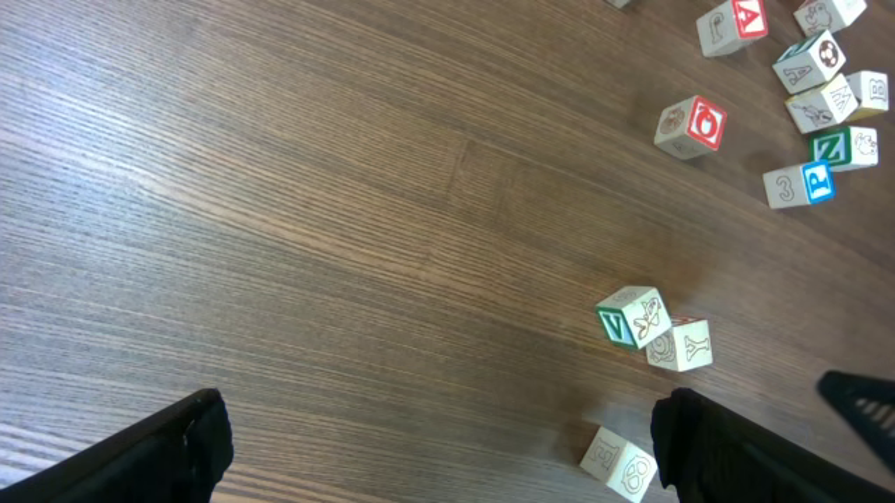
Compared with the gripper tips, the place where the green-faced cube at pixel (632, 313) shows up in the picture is higher.
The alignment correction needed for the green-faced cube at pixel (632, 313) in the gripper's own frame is 12 cm to the right and 9 cm down.
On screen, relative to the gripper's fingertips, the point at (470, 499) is lower.
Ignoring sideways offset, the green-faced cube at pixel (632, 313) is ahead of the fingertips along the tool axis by 17 cm.
